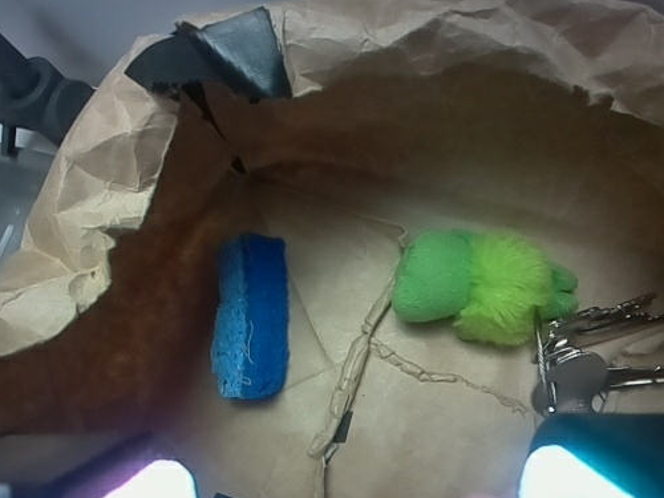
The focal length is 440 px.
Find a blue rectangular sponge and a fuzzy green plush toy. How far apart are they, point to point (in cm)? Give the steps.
Blue rectangular sponge: pixel (251, 328), depth ≈ 17.3 cm
Fuzzy green plush toy: pixel (490, 282), depth ≈ 16.1 cm
Offset in the image plane ≈ 9.2 cm
Depth offset = 17.3 - 16.1 = 1.2 cm
Distance = √(offset in the image plane² + depth offset²) = √(9.2² + 1.2²) = 9.3 cm
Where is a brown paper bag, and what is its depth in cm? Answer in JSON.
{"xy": [573, 122], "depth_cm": 15.0}
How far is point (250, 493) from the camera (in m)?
0.185
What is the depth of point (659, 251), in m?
0.175
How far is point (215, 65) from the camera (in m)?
0.104
